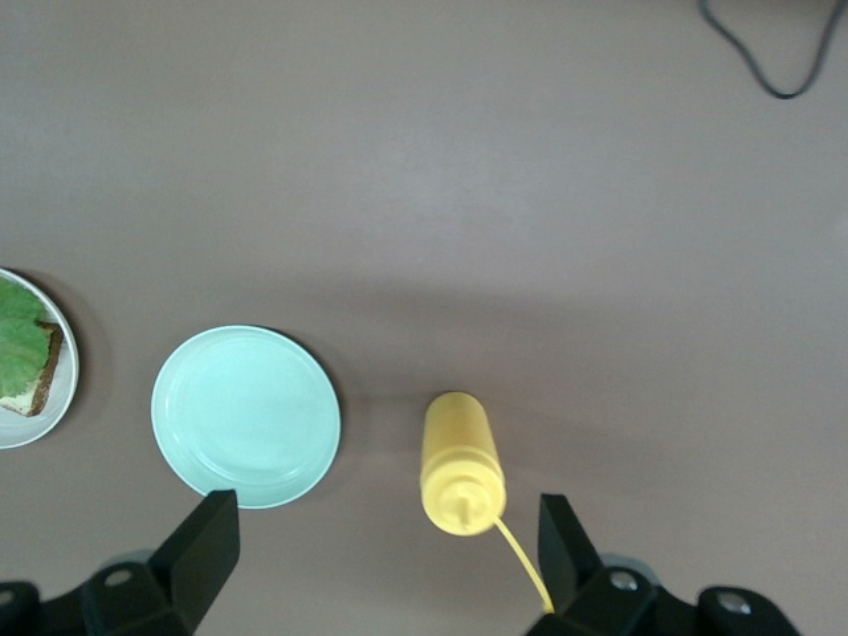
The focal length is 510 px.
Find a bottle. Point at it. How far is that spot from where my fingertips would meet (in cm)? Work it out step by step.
Where the fingertips would meet: at (393, 506), depth ≈ 16.4 cm
Bottle: at (461, 464), depth ≈ 37.7 cm
Forward = object depth − fingertip depth = 37.7 − 16.4 = 21.3 cm
Right of the fingertips ≈ 3.6 cm
Down from the fingertips ≈ 4.6 cm
Distance = √(forward² + right² + down²) = √(21.3² + 3.6² + 4.6²) = 22.1 cm
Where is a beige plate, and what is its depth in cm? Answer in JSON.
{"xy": [62, 384], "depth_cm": 54.5}
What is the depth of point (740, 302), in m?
0.506
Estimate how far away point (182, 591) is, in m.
0.116
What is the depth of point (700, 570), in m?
0.554
